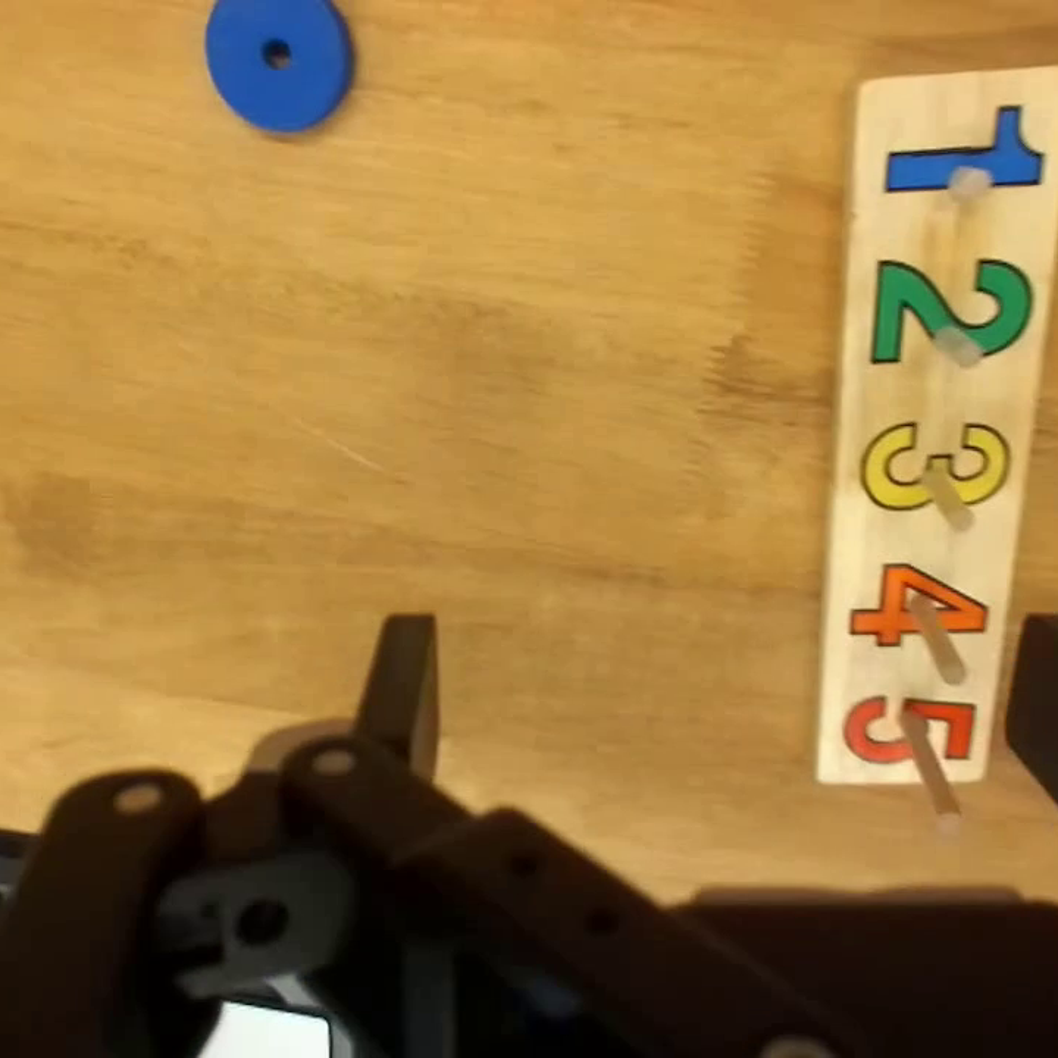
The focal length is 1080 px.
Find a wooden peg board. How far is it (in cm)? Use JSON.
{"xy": [951, 254], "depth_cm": 29.1}
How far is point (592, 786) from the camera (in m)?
0.372
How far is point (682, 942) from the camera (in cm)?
8.1
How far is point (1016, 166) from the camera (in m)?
0.281
